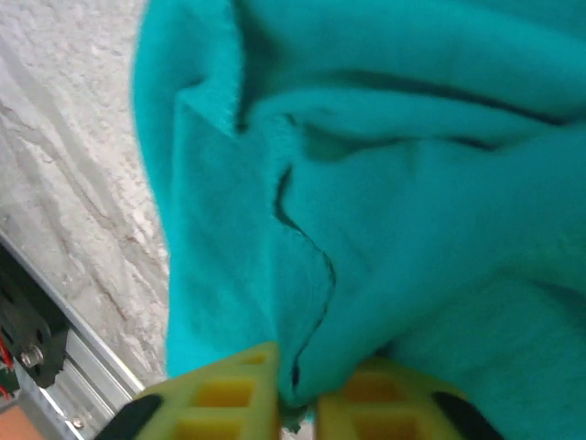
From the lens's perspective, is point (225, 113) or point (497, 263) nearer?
point (497, 263)

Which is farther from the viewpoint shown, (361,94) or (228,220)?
(228,220)

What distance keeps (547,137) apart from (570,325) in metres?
0.04

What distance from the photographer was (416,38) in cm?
7.3

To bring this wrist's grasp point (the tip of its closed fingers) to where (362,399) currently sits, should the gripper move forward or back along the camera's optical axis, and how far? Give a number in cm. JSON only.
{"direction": "back", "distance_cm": 2.2}

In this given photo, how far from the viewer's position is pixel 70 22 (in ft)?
0.41

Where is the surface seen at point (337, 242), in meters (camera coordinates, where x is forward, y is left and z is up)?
(0.085, -0.010, -0.005)

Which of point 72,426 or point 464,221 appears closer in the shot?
point 464,221

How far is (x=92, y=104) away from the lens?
13.4cm

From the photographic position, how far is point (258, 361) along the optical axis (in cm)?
7.9

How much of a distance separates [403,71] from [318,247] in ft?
0.14

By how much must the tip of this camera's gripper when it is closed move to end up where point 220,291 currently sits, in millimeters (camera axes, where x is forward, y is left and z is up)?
(19, 24, 13)

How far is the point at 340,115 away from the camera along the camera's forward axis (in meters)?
0.08

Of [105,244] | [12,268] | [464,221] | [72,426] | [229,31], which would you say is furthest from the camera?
[72,426]

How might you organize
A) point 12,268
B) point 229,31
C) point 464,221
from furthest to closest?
point 12,268, point 229,31, point 464,221

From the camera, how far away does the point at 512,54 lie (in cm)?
6.6

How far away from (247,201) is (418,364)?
0.06 meters

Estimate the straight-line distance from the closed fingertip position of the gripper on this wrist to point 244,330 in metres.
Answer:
0.02

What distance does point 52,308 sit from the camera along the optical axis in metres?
0.20

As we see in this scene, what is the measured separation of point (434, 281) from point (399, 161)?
27 millimetres

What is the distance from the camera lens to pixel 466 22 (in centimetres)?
6.8

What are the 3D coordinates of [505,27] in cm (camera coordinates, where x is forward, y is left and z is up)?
(6.5, -3.9, 3.6)

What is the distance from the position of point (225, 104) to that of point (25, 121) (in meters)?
0.12

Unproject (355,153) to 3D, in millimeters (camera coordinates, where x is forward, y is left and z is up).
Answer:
(84, -14, 16)

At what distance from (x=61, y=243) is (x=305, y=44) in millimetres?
160

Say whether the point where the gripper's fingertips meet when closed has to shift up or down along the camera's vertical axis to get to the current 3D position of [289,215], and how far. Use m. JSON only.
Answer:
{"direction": "up", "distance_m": 0.037}

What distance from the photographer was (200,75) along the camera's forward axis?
10.2 cm
